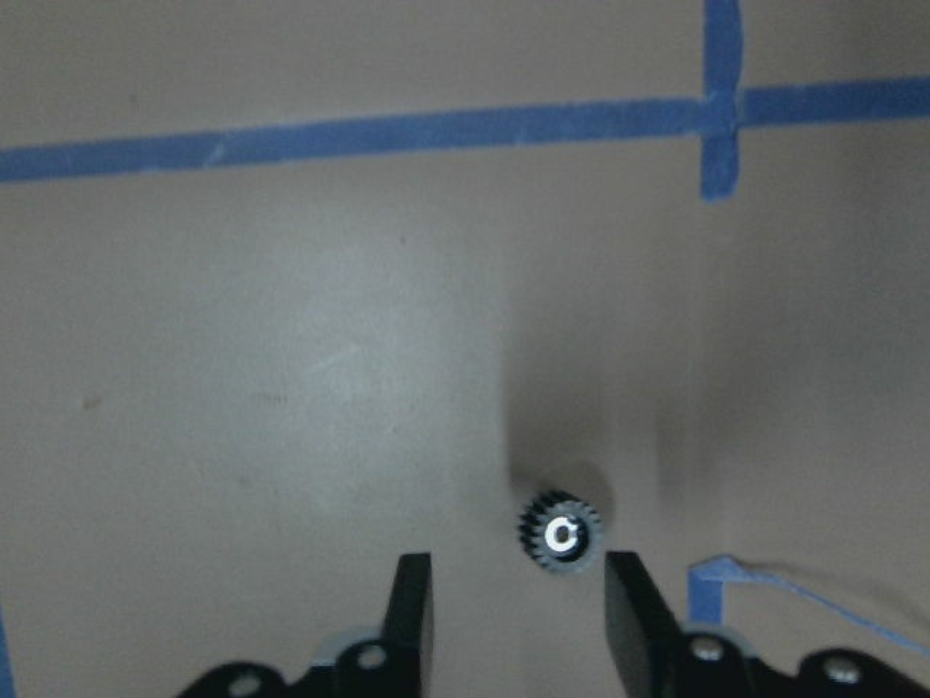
The scene depth at the small black bearing gear is 197 millimetres.
The planar move that aligns the end effector with the small black bearing gear is 15 millimetres to the right and 2 millimetres up.
